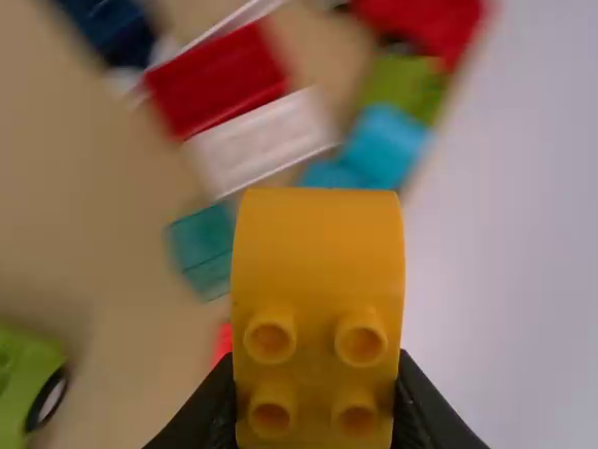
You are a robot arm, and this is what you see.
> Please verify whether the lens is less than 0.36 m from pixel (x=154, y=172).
yes
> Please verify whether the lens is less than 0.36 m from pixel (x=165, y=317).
yes
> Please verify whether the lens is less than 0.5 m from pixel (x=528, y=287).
yes
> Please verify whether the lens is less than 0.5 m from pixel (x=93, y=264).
yes
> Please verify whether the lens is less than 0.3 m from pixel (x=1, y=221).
yes
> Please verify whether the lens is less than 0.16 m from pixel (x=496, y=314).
no
